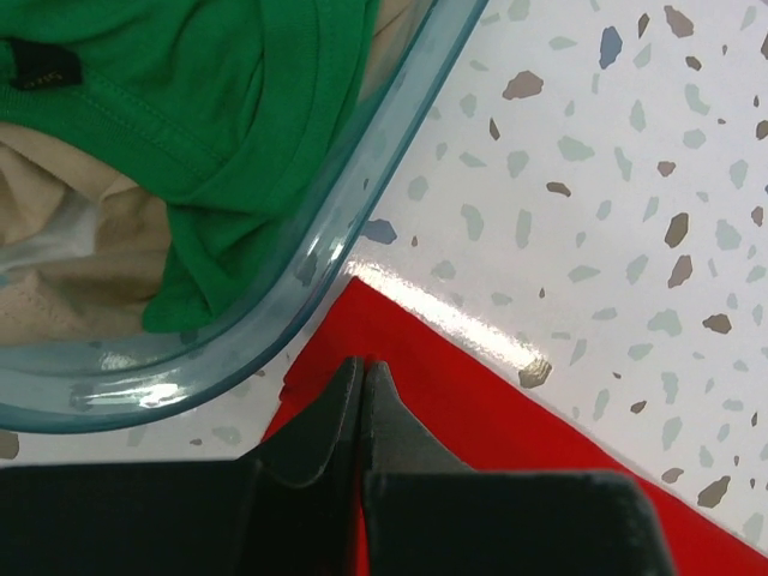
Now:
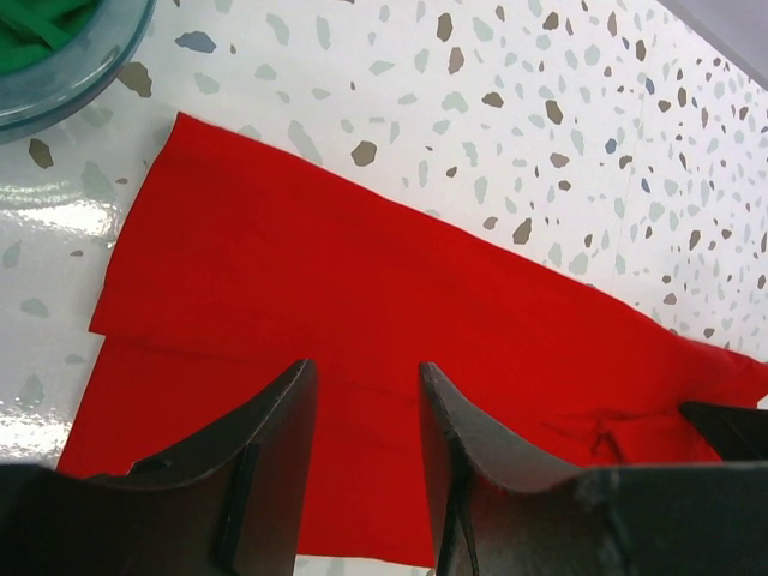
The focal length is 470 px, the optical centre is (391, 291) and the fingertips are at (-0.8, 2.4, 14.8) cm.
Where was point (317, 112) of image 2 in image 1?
[493, 319]
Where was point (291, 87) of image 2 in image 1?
[468, 287]
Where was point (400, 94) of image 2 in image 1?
[597, 307]
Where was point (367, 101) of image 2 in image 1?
[554, 310]
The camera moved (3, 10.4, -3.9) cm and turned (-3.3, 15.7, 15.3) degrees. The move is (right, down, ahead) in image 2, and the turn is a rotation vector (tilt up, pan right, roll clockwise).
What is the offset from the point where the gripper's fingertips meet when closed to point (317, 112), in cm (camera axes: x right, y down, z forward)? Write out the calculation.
In image 1: (493, 319)
Lens distortion: small
Corrected for the turn = (493, 319) rotated by (3.3, -15.7, -15.3) degrees = (364, 281)
Disparity in y = 281 - 112 = 169 px
Pixels from centre = 281 - 291 = -10 px
Depth = (focal length * move down - pixels from centre * move ahead) / disparity = (470 * 10.4 - (-10) * (-3.9)) / 169 = (4888 - 39) / 169 = 4849 / 169 = 28.7 cm
Right of the camera ≈ -4.6 cm
Down from the camera ≈ -11.1 cm
Offset = (right, down, depth) - fingertips = (-4.6, -11.1, 28.7) - (-0.8, 2.4, 14.8) = (-3.8, -13.5, 13.9) cm
If I closed now, would that point be between the fingertips? no
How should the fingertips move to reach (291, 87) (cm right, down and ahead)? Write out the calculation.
In image 1: (468, 287)
Lens distortion: small
Corrected for the turn = (468, 287) rotated by (3.3, -15.7, -15.3) degrees = (332, 257)
Disparity in y = 257 - 87 = 170 px
Pixels from centre = 257 - 291 = -34 px
Depth = (focal length * move down - pixels from centre * move ahead) / disparity = (470 * 10.4 - (-34) * (-3.9)) / 170 = (4888 - 132.6) / 170 = 4755.4 / 170 = 28.0 cm
Right of the camera ≈ -6.1 cm
Down from the camera ≈ -12.3 cm
Offset = (right, down, depth) - fingertips = (-6.1, -12.3, 28.0) - (-0.8, 2.4, 14.8) = (-5.3, -14.7, 13.2) cm
If I closed now, would that point be between the fingertips? no
